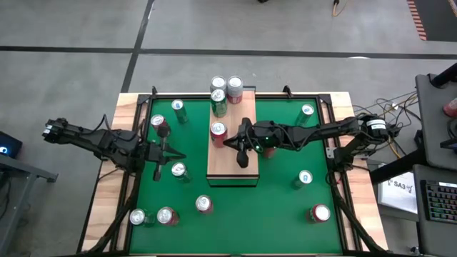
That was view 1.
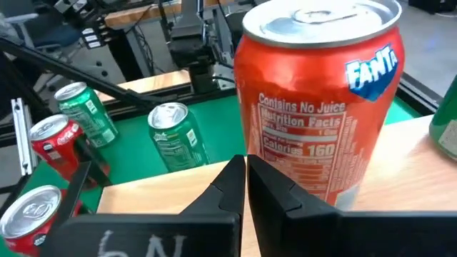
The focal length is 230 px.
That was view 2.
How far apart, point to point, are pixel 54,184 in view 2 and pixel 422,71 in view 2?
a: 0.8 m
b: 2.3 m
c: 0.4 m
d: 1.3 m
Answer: b
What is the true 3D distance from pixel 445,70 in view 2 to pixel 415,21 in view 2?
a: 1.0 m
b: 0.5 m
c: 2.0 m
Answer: a
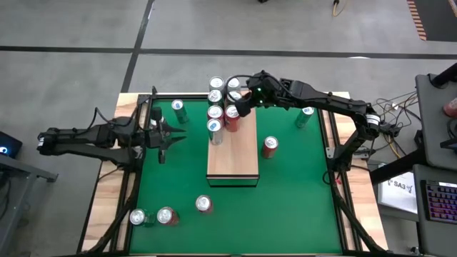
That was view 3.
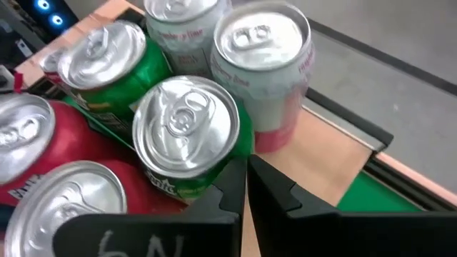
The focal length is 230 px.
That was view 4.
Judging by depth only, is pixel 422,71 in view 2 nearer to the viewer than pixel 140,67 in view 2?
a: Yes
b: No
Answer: b
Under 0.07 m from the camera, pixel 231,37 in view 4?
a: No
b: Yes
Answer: a
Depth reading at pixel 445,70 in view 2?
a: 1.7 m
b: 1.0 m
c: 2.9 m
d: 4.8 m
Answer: a
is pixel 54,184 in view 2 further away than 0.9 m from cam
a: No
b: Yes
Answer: a
